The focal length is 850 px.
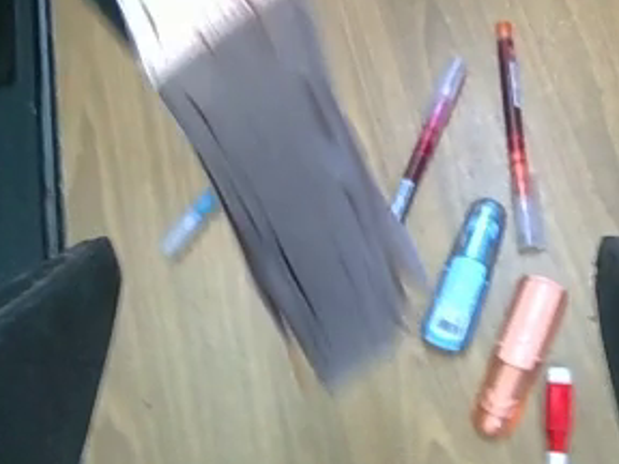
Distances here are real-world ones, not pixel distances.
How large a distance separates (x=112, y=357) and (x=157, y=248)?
0.066 metres

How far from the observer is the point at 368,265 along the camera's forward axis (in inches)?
8.35

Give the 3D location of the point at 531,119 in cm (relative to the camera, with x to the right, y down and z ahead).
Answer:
(13.0, -6.6, 48.1)

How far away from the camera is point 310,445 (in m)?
0.454

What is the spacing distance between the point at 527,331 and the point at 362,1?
23.4 cm

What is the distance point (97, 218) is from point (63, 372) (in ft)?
1.319

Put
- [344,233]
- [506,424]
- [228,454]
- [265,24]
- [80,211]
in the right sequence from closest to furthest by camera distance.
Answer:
[265,24] < [344,233] < [506,424] < [228,454] < [80,211]

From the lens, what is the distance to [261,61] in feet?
0.472

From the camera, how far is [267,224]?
0.178 metres

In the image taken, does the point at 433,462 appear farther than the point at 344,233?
Yes

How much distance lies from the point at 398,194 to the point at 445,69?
86mm

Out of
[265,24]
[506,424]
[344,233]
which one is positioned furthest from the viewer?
[506,424]

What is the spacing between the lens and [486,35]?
503 mm

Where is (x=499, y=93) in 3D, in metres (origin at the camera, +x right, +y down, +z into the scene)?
(0.113, -0.082, 0.489)

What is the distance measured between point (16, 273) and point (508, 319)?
288 millimetres

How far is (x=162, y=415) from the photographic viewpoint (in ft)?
1.558

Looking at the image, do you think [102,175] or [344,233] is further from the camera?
[102,175]

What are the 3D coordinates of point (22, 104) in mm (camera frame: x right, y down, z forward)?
(-183, -83, 552)

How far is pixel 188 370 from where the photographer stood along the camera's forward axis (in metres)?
0.480

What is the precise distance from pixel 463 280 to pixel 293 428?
0.389ft

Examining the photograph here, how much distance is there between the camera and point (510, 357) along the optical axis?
1.415 ft

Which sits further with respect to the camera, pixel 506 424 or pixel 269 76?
pixel 506 424

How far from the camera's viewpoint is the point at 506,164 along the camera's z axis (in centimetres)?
47.6
